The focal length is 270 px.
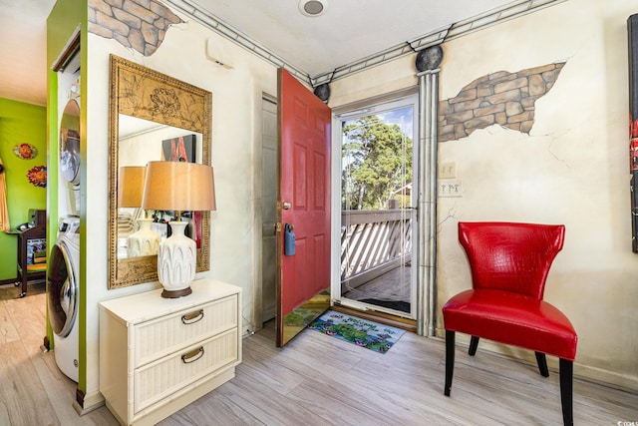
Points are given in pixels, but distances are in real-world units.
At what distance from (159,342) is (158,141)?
119 centimetres

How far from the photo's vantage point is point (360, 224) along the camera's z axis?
3.06m

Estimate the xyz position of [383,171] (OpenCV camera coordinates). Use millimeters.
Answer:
(655, -426, 2764)

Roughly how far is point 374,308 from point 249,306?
49.3 inches

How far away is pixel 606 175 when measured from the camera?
1679 millimetres

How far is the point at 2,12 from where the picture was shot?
6.29 ft

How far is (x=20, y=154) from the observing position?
3.79 metres

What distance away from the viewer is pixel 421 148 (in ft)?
7.64

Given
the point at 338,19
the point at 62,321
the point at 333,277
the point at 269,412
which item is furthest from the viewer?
the point at 333,277

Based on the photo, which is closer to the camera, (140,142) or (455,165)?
(140,142)

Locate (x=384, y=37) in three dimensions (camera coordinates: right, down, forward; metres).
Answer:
(0.56, -1.50, 2.31)

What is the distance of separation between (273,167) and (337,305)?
164 cm

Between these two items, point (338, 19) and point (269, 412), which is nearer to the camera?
point (269, 412)

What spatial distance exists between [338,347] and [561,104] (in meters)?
2.33

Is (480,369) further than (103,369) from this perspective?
Yes

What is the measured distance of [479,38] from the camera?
6.83ft

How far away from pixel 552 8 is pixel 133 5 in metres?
2.70

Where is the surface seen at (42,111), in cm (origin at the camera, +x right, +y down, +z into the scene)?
(-402, -148, 394)

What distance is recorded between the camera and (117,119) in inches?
60.5

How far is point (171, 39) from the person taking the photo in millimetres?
1818

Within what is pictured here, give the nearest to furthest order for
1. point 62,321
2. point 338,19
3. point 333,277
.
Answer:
1. point 62,321
2. point 338,19
3. point 333,277

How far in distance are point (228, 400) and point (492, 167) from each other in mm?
2359

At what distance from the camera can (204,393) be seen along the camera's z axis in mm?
1595
